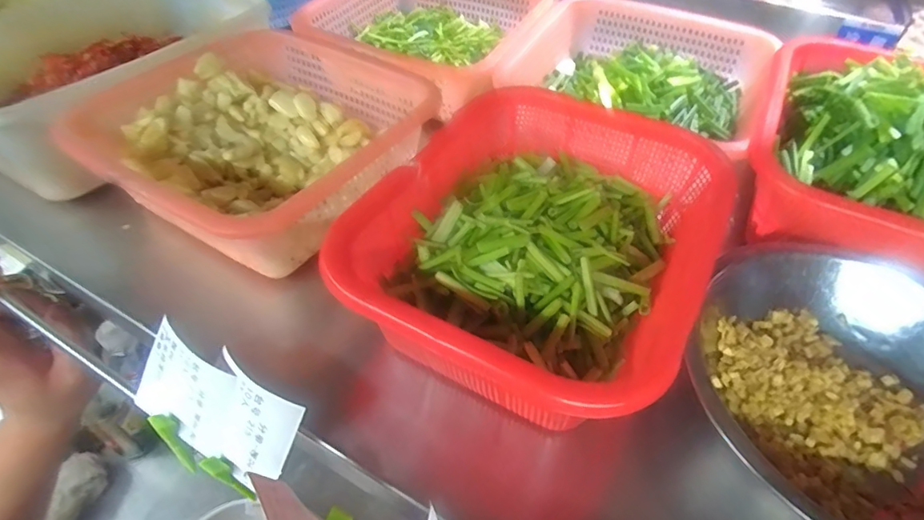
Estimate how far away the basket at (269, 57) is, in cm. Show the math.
Opposite edges: (76, 105), (319, 247)
Actual size ≈ 21.4 cm
Size in pixels = √((319 − 76)² + (247 − 105)²) = 281 px
Focal length ≈ 500 px
Depth = focal length × actual size / size in pixels = 500 × 21.4 / 281 = 38.1 cm
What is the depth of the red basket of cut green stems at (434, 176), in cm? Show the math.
Opposite edges: (327, 233), (682, 358)
Actual size ≈ 23.7 cm
Size in pixels = √((682 − 327)² + (358 − 233)²) = 376 px
Depth = focal length × actual size / size in pixels = 500 × 23.7 / 376 = 31.5 cm
